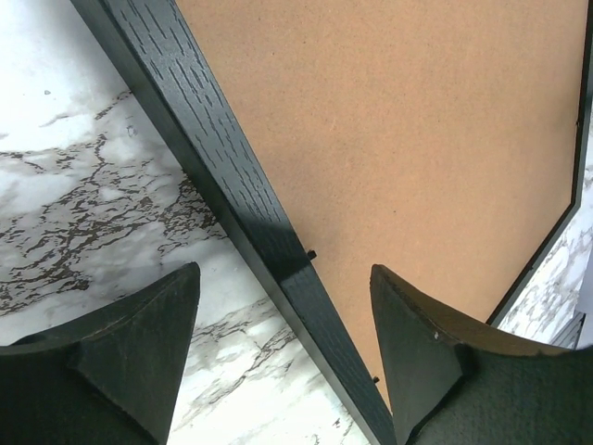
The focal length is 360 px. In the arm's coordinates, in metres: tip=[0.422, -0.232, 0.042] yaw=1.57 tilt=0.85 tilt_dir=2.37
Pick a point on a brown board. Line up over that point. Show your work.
Brown board: at (409, 125)
Where the gripper would land: (279, 270)
Gap right in the picture ~ 0.092 m
Gap up in the picture ~ 0.056 m
Picture right, in the arm's axes = (cos(yaw), sin(yaw)) = (cos(1.57), sin(1.57)) = (0.001, 1.000)
Picture up, in the arm's axes = (-sin(yaw), cos(yaw)) = (-1.000, 0.001)
Move = gap right * picture right + gap up * picture up = 0.092 * (0.001, 1.000) + 0.056 * (-1.000, 0.001) = (-0.056, 0.092) m
Goal = tip + move = (0.422, -0.232) + (-0.056, 0.092) = (0.366, -0.140) m
Distance to move = sqrt((-0.056)**2 + 0.092**2) = 0.108 m
Lined up already (within 0.02 m)? 0.108 >= 0.02, so no
